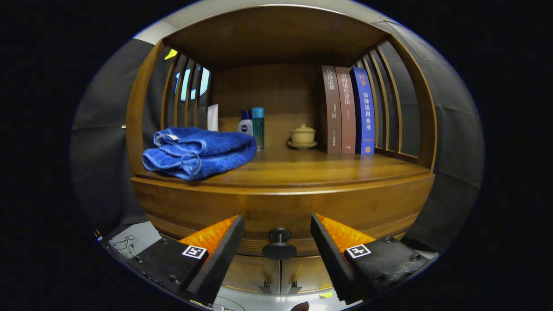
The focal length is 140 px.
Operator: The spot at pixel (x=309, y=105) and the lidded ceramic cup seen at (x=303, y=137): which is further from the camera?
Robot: The spot at pixel (x=309, y=105)
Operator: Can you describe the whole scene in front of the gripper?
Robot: A wooden cabinet with an open shelf stands in front of a two-fingered gripper. On the shelf are a folded blue towel, some bottles, a small lidded pot and a few upright books. Below the shelf is a drawer with a dark round knob.
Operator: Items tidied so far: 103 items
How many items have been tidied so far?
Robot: 103 items
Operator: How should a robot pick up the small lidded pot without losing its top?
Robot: Grip the body gently and keep it upright.
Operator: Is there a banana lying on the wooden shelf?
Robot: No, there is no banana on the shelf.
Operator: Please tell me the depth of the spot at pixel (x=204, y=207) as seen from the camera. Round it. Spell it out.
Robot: Fifteen centimetres
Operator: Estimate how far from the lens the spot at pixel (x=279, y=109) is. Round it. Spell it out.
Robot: Forty-seven centimetres
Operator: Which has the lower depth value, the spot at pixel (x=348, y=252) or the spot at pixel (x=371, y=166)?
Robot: The spot at pixel (x=348, y=252)
